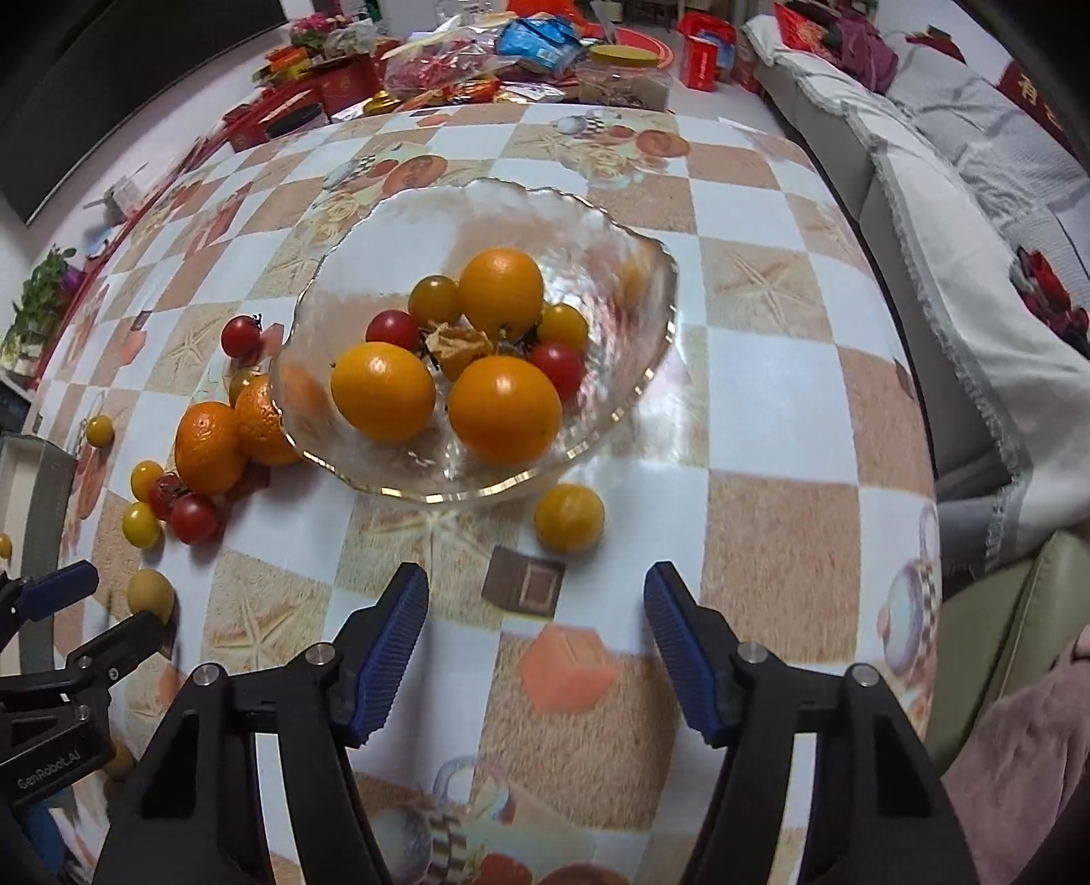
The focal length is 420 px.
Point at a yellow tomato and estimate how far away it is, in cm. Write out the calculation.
Pixel: (569, 517)
Opposite edges: (533, 519), (605, 519)
Size in pixels = 605 - 533 = 72 px
Actual size ≈ 2.2 cm
Depth = focal length * actual size / size in pixels = 420 * 2.2 / 72 = 12.8 cm
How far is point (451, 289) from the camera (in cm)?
15.1
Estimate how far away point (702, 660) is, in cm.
7.3
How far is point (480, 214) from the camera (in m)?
0.145
